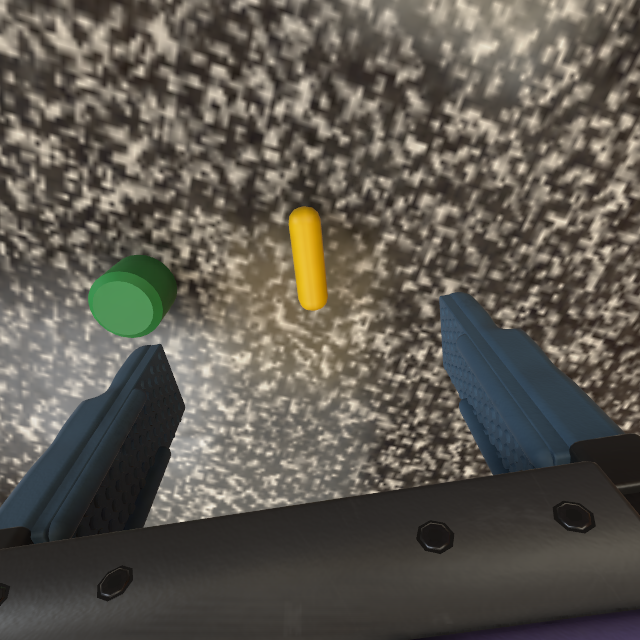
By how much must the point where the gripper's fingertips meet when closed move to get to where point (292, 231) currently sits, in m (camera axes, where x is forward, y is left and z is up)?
(0.086, 0.010, 0.061)

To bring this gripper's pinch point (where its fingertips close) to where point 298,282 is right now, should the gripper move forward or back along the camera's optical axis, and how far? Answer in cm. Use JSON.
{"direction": "forward", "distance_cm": 10.0}

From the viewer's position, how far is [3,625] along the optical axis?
56 millimetres

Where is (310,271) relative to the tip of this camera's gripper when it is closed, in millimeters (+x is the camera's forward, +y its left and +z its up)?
(94, 0, 40)

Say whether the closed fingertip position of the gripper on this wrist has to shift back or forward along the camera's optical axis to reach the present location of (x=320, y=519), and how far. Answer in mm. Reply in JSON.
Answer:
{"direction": "back", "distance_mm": 91}

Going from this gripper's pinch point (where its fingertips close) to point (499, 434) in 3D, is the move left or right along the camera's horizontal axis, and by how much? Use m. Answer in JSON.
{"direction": "right", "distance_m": 0.048}

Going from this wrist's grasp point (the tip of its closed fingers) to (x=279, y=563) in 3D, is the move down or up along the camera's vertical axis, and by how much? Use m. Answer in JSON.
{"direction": "down", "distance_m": 0.020}

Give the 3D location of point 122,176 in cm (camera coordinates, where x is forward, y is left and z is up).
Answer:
(23.8, 10.8, 7.9)

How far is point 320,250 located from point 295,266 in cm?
1.7

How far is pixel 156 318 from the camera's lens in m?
0.241

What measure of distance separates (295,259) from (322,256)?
0.015 meters

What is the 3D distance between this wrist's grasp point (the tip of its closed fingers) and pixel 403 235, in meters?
0.133

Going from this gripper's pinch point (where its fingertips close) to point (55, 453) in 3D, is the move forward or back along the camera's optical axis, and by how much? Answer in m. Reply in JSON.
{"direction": "back", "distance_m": 0.051}

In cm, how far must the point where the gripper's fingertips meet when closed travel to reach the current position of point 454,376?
5.1

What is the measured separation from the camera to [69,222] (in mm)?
248

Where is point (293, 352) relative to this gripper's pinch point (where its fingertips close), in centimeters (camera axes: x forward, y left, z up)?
(13.7, 1.3, -1.0)

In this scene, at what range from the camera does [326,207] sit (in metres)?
0.249

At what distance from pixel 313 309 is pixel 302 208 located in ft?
0.194

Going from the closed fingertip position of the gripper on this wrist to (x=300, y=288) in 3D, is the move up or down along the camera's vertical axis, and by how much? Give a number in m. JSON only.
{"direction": "up", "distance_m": 0.030}

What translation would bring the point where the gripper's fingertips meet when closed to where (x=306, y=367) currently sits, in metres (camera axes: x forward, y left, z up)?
(0.142, 0.004, -0.020)
